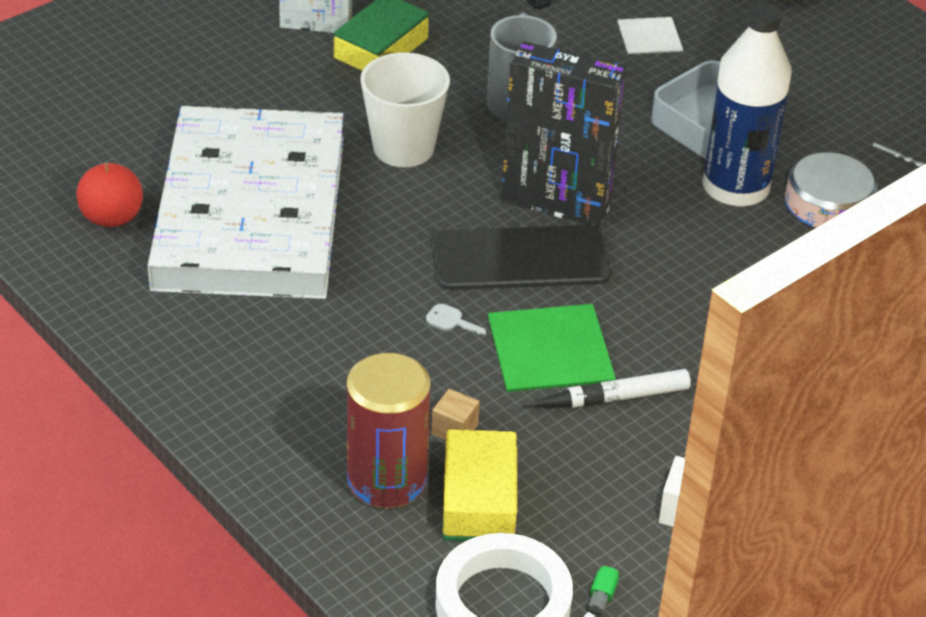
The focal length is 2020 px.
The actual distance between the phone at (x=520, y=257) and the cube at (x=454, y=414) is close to 0.23 m.
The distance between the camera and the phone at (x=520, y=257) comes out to 1.88 m.
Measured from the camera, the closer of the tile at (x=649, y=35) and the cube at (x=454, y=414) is the cube.
